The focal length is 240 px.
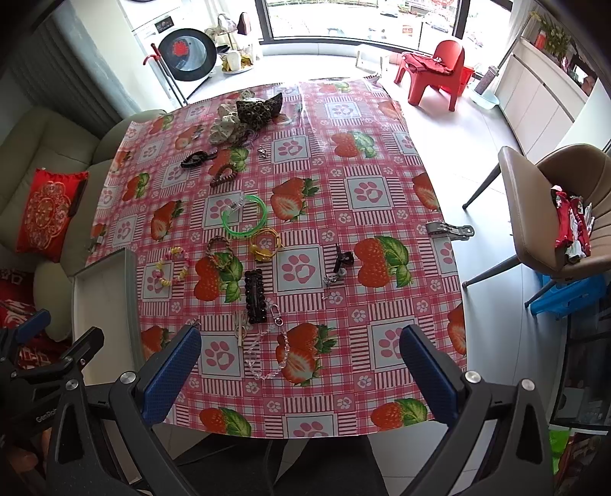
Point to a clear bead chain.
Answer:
(267,355)

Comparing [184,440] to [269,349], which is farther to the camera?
[184,440]

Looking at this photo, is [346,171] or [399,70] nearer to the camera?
[346,171]

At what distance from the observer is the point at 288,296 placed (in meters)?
0.34

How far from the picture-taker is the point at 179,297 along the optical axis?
355mm

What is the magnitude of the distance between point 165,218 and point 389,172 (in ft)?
1.45

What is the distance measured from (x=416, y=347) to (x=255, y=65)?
2.52 meters

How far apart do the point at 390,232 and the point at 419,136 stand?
3.903ft

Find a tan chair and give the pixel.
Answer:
[554, 206]

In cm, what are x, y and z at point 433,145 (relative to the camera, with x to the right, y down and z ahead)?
(78.8, -68.0, 110.0)

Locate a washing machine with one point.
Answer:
[187, 53]

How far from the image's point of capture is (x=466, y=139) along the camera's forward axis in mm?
1098

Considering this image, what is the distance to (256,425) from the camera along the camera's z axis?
27.8cm

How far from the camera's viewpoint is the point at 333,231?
1.185 ft

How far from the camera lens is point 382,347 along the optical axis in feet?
0.98

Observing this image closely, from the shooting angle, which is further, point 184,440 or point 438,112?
point 438,112

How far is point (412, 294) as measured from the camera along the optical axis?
31.8 cm

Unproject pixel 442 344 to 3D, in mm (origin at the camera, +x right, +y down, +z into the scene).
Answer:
(213, 125, 287)

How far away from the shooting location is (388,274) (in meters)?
0.33

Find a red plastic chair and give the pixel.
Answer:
[435, 77]

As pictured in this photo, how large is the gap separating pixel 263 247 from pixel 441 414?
1.093 ft
